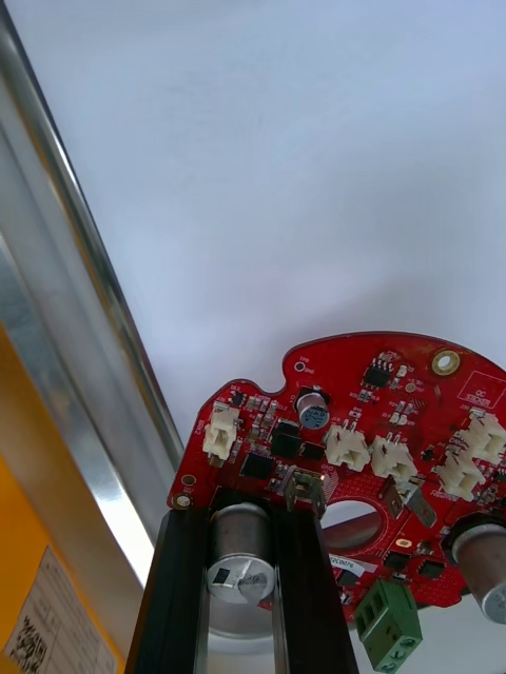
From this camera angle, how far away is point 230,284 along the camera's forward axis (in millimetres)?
140

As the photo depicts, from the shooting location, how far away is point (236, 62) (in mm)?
119

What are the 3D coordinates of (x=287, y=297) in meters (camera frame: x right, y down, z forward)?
(0.015, -0.010, 0.143)

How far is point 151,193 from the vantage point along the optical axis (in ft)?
0.420

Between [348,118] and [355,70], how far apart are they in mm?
13

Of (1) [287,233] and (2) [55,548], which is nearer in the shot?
(1) [287,233]

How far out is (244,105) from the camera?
12.2cm

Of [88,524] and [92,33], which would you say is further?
[88,524]

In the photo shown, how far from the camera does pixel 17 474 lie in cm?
15.5

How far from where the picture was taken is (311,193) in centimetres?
13.3

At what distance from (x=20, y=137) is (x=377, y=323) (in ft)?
0.417

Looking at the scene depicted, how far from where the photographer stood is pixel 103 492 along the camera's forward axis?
14.5 cm

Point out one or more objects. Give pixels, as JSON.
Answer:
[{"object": "round red circuit board", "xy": [358, 421]}]

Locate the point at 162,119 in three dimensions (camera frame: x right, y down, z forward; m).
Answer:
(-0.024, -0.061, 0.122)

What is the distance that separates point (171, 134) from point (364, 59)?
0.061 m

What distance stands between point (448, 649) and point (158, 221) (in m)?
0.254

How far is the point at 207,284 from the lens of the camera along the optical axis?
139 mm

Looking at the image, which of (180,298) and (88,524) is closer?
(180,298)
